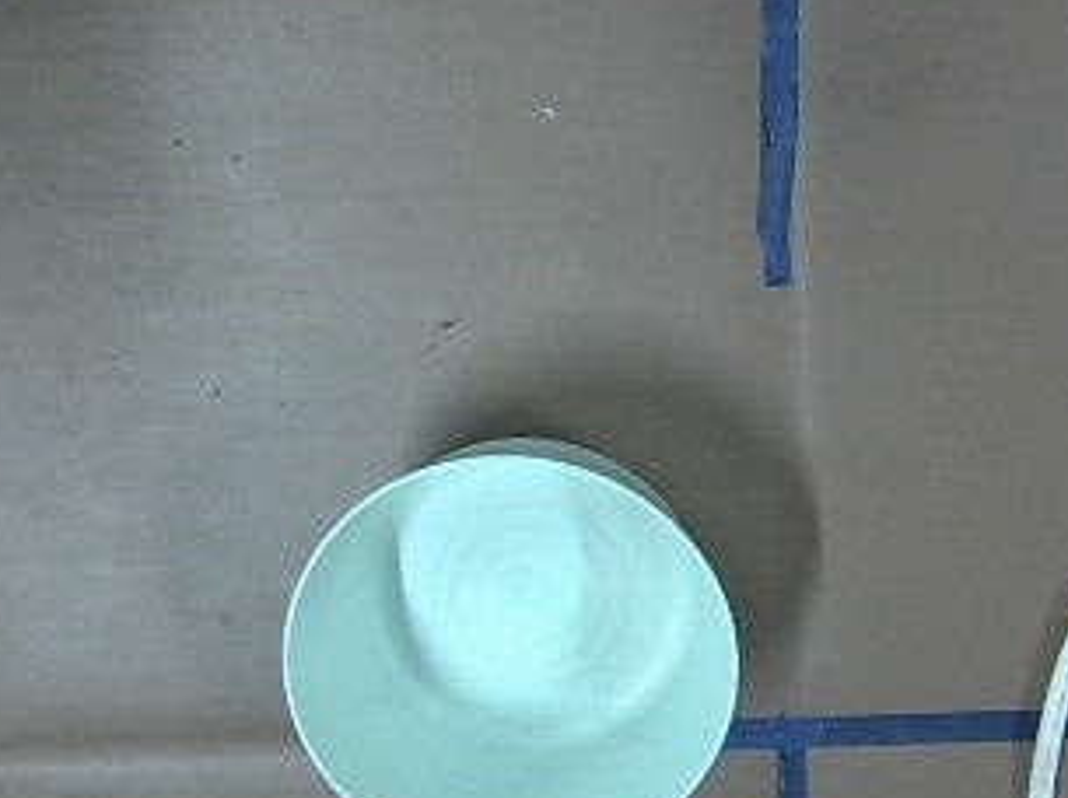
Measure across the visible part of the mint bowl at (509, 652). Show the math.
Actual size ≈ 11.5 cm
Opposite edges: (337, 793), (684, 532)
Size in pixels = sqrt((684 - 337)^2 + (793 - 532)^2) = 434 px
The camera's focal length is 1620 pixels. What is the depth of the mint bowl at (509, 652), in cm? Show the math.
Depth = focal length * actual size / size in pixels = 1620 * 11.5 / 434 = 42.9 cm
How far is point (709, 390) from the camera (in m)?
0.45
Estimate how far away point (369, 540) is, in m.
0.44
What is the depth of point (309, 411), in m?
0.45
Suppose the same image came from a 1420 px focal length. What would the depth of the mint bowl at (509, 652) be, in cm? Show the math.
Depth = focal length * actual size / size in pixels = 1420 * 11.5 / 434 = 37.6 cm
